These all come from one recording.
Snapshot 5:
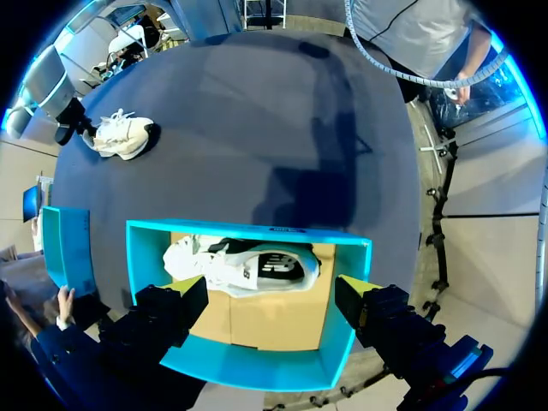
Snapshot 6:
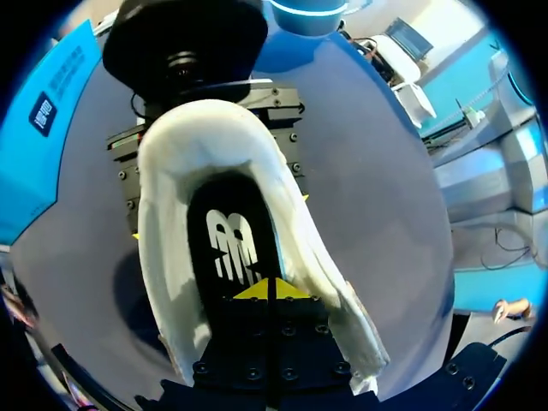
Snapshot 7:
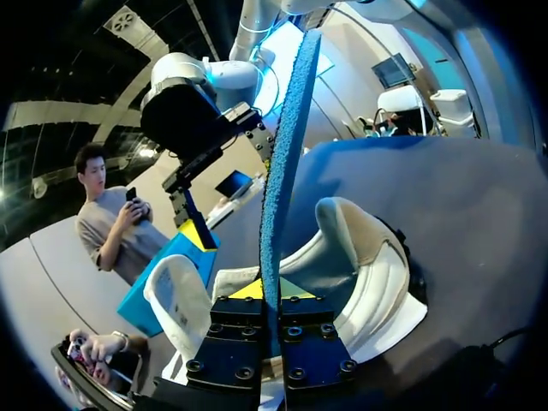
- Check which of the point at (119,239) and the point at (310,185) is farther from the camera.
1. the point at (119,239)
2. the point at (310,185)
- 1
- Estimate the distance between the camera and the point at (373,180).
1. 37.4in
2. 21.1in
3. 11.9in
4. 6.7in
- 3
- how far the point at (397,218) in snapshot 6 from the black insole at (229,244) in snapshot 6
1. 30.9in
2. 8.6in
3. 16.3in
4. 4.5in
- 2
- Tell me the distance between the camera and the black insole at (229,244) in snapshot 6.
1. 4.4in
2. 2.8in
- 1
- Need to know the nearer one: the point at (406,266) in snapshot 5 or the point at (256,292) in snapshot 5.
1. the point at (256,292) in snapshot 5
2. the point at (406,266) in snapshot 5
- 1
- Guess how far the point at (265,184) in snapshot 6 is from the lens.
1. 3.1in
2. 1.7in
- 1
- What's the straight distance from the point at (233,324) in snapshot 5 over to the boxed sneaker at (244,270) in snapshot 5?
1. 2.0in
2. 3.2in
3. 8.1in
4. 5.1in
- 3
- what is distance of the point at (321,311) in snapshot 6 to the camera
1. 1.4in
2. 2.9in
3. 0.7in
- 2
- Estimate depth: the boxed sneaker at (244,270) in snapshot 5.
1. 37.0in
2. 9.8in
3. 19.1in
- 2
